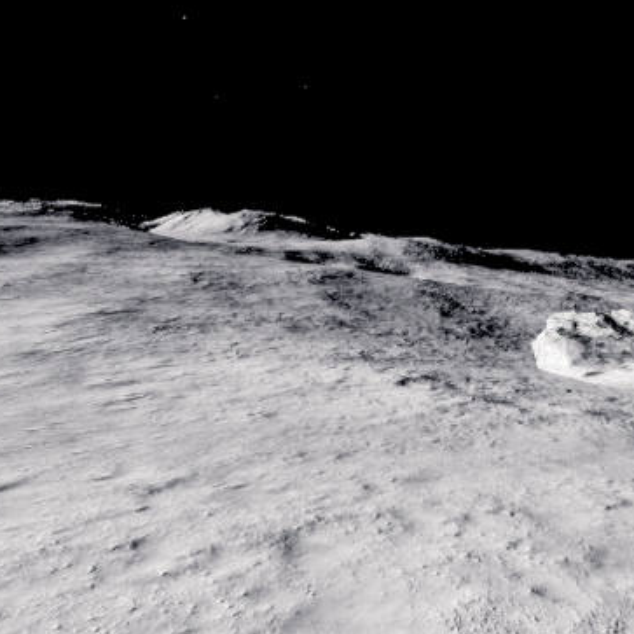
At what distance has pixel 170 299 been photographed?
6362cm

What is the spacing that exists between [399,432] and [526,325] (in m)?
59.4

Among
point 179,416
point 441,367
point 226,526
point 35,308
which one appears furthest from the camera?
point 35,308

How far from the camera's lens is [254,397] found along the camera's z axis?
21.5 m

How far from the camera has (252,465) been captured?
40.7 ft

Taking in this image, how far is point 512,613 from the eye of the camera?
6.84m

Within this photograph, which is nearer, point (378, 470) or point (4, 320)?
point (378, 470)

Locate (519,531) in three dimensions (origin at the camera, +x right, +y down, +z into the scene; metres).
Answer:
(2.94, 3.13, 9.26)

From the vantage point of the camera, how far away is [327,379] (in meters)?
27.4

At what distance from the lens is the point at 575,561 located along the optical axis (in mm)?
8272

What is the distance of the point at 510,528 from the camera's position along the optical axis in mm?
9395

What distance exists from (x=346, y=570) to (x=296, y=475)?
4.09 metres

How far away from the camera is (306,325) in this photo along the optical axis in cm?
5518

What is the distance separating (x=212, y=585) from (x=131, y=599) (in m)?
0.96

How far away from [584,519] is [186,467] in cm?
730

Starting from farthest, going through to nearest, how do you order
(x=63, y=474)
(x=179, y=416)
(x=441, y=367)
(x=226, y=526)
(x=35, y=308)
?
(x=35, y=308) > (x=441, y=367) > (x=179, y=416) > (x=63, y=474) > (x=226, y=526)

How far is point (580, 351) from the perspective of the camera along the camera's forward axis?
4353 centimetres

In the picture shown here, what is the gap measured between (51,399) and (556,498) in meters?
16.8

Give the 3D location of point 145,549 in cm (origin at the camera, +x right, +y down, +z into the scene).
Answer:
(-244, 321, 809)

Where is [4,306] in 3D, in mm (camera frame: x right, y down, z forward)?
(-31826, -1001, 53817)

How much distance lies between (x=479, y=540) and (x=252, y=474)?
15.3ft

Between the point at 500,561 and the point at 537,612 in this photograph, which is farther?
the point at 500,561

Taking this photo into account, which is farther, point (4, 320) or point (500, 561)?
point (4, 320)
